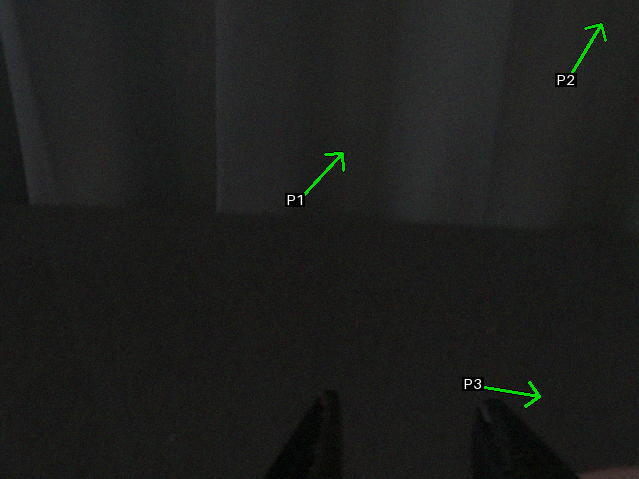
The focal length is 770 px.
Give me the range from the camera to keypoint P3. Roughly 44 cm
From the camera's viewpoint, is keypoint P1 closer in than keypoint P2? No
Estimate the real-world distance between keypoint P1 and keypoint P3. Roughly 25 cm
